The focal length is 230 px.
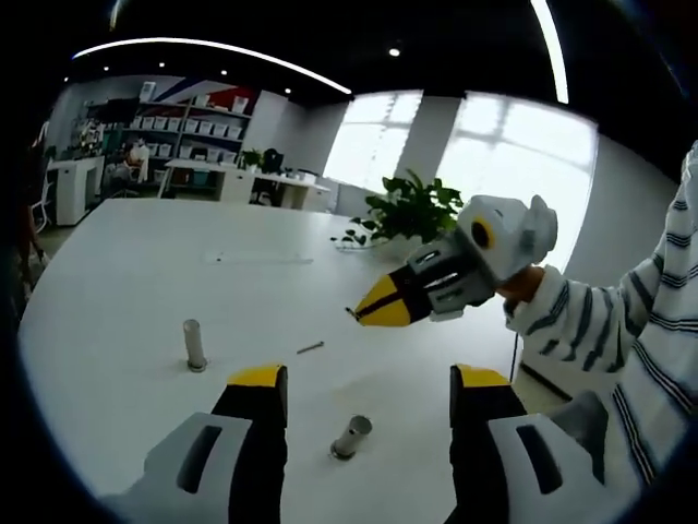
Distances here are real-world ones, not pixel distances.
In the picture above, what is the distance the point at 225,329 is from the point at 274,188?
13.091 feet

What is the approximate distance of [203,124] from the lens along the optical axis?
3068 mm

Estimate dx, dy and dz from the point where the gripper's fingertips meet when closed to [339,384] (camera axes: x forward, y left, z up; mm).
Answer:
(159, 36, -95)

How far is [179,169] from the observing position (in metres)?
3.055

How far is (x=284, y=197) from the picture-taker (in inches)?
136.68

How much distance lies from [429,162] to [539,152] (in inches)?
53.57

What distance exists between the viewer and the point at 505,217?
0.496 ft

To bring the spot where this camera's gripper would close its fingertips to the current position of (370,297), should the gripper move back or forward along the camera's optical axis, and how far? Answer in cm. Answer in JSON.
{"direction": "forward", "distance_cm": 10.2}

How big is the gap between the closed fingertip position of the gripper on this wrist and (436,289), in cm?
11.7

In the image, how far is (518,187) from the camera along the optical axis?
75.08 inches

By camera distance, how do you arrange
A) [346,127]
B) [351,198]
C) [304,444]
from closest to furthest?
[304,444]
[351,198]
[346,127]

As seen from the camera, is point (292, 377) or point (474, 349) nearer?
point (292, 377)

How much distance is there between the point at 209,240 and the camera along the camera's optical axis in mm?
508

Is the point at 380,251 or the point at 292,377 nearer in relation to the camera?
the point at 292,377

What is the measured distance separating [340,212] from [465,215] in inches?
61.73

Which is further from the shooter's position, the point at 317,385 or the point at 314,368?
the point at 314,368

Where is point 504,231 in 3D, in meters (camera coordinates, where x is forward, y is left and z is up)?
(0.150, -0.105, 0.026)

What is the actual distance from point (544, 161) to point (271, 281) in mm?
2636

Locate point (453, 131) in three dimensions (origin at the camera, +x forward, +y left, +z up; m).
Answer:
(2.319, -1.073, 1.647)

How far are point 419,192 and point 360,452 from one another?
85.0 centimetres

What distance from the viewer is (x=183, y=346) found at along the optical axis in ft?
0.711

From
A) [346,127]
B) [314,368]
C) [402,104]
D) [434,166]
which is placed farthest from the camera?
[346,127]

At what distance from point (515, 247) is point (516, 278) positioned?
0.070 meters

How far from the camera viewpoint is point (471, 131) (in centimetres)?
219.2

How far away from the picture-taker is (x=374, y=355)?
0.353 m

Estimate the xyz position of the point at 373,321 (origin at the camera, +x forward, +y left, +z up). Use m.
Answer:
(0.209, -0.008, -0.050)

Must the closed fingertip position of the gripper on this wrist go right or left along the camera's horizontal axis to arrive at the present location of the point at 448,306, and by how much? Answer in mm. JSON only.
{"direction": "right", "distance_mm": 72}
